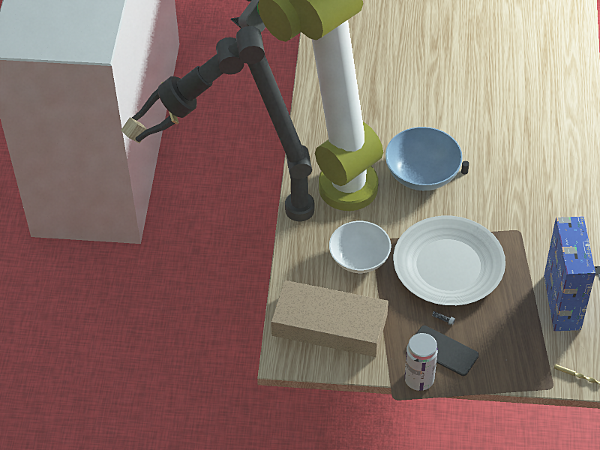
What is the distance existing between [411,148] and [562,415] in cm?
84.1

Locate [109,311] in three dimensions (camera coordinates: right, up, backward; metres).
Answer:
(-0.523, -0.237, -3.993)

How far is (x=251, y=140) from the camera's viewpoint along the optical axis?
436.8 centimetres

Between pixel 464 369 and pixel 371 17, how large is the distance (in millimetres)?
1096

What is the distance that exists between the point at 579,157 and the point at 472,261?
0.417 metres

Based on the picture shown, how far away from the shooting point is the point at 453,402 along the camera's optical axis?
3.804 metres

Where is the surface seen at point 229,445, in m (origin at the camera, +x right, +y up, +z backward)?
(-0.180, -0.566, -3.733)

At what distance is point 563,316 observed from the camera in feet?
10.314

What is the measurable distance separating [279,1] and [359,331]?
2.364 feet

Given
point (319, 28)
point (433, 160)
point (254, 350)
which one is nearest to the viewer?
point (319, 28)

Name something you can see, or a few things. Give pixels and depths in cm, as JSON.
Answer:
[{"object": "jar", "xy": [421, 361], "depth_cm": 300.7}, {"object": "bowl", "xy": [424, 157], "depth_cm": 349.2}]

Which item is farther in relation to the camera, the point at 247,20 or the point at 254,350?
the point at 254,350

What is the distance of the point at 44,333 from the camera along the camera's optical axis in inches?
155.58

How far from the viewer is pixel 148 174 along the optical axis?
419.3cm

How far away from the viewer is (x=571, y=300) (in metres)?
3.098

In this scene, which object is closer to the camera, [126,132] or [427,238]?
[126,132]

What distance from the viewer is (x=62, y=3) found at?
3.693 metres

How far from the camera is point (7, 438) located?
3.754 meters
